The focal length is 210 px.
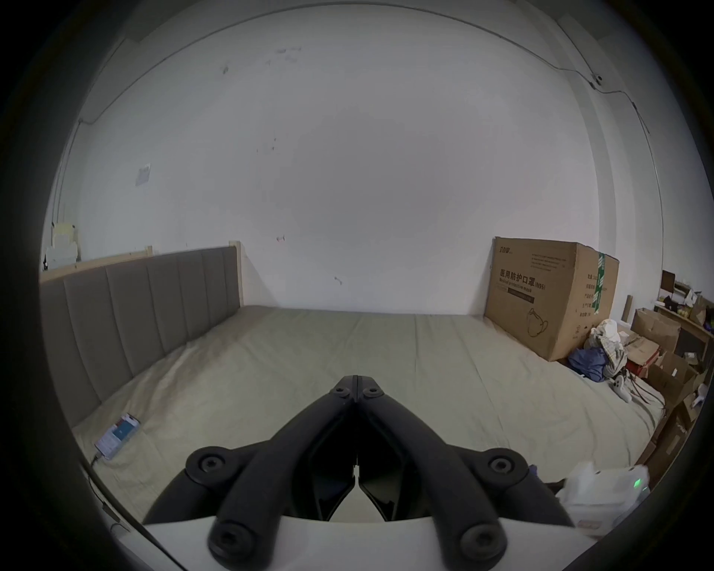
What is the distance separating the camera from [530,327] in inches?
29.79

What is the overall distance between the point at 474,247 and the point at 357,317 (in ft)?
2.602

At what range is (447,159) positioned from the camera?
998mm

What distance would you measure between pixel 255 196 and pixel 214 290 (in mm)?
574

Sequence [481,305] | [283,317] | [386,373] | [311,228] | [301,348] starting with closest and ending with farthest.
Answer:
[386,373] < [301,348] < [283,317] < [311,228] < [481,305]

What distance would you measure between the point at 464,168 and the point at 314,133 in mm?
884

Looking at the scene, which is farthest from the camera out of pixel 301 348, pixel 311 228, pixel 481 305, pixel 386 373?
pixel 481 305

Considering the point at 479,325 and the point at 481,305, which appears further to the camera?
the point at 481,305

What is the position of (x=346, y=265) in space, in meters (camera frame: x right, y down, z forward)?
(-0.059, -0.112, 1.136)

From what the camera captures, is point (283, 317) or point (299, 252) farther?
point (299, 252)

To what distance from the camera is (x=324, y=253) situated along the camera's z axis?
3.685 ft

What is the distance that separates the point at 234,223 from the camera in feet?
3.540

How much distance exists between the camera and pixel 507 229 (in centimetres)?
108.1

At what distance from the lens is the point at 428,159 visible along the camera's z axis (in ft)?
3.288

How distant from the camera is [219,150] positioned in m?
0.969

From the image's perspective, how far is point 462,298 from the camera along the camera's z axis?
1.181 meters

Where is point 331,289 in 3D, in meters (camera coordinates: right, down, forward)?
(-0.147, 0.020, 1.165)

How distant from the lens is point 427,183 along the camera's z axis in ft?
3.395

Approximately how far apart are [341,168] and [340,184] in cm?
9.5

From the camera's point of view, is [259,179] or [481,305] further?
[481,305]

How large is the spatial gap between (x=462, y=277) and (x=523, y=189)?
771mm

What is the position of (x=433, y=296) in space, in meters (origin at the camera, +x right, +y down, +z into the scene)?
(0.441, 0.062, 1.176)

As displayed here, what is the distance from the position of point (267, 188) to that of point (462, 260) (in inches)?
47.11
